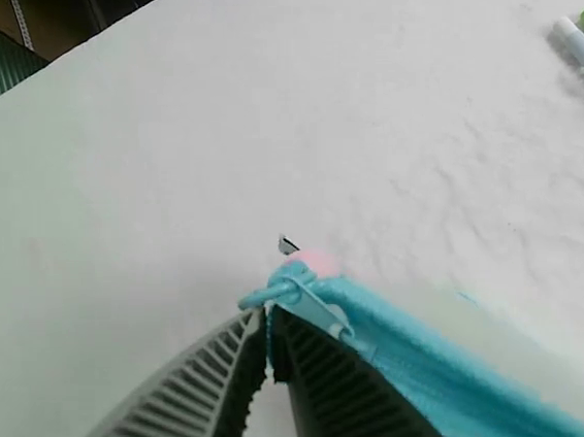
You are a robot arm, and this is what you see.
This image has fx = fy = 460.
Operator: whether the spot at pixel (297, 374) is farther from the viewer than the spot at pixel (577, 57)
Robot: no
Operator: The spot at pixel (424, 328) or the spot at pixel (134, 40), farther from camera? Reply in plain English.
Robot: In this photo, of the spot at pixel (424, 328) and the spot at pixel (134, 40), the more distant one is the spot at pixel (134, 40).
Operator: Distance from the spot at pixel (577, 57) to the spot at pixel (134, 40)? Reply in plain English.
Robot: The 3D distance between the spot at pixel (134, 40) and the spot at pixel (577, 57) comes to 0.322 metres.
Operator: Estimate the distance between the camera and the spot at pixel (165, 389). Reply in plain English.
Robot: In camera coordinates, the spot at pixel (165, 389) has a depth of 0.092 metres.
Operator: Depth estimate for the spot at pixel (39, 134), please. Reply in plain English.
Robot: From where the picture was taken, the spot at pixel (39, 134) is about 0.388 metres away.
Operator: How far is it from the spot at pixel (278, 119) over to the spot at pixel (165, 389)? Reply in plain English.
Robot: The spot at pixel (278, 119) and the spot at pixel (165, 389) are 0.270 metres apart.
